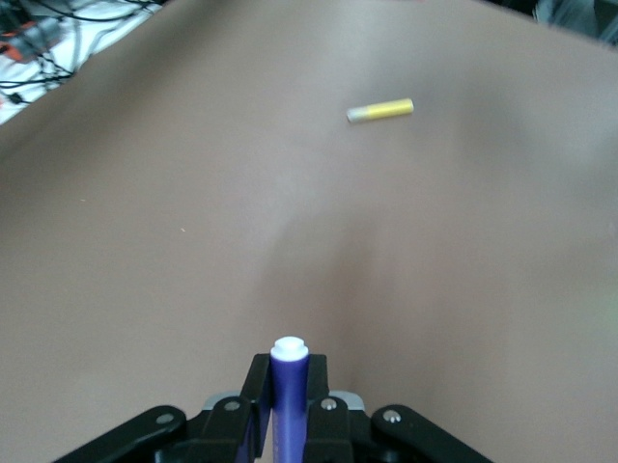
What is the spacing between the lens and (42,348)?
370 millimetres

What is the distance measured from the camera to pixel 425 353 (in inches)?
17.14

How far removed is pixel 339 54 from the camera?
75.1 cm

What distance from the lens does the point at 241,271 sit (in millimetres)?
453

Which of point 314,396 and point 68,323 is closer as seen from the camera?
point 314,396

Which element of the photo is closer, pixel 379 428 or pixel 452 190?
pixel 379 428

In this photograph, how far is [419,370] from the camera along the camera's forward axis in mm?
422

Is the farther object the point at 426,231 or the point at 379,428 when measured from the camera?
the point at 426,231

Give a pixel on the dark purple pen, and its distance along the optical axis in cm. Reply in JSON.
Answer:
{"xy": [289, 381], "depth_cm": 14.4}

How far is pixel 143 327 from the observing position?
0.397 m

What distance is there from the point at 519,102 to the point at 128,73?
74.5 centimetres

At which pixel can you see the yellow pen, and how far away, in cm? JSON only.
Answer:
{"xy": [380, 110], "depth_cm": 66.9}

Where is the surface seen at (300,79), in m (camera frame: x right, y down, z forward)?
(-0.020, -0.286, 0.683)

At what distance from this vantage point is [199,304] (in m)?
0.421

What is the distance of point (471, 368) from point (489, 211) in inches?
10.19

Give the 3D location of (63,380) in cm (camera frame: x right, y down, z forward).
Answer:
(-24.0, 14.0, 35.7)

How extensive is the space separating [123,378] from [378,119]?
21.47 inches

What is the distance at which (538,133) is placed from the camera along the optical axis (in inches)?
28.31

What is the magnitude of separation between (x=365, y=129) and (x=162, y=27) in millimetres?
432
